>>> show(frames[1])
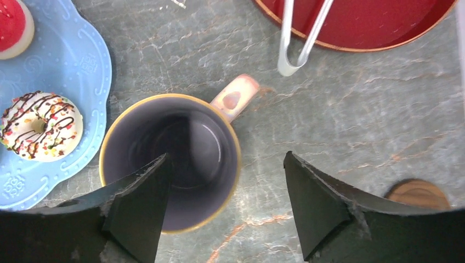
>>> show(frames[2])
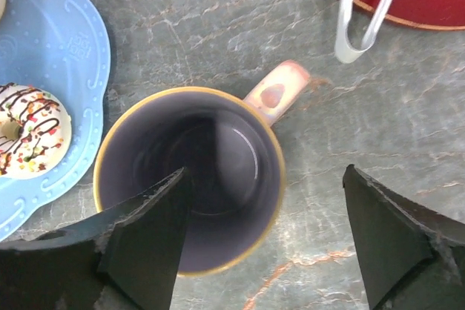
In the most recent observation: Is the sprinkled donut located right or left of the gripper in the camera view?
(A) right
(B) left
B
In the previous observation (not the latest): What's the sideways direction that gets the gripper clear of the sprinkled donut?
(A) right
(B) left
A
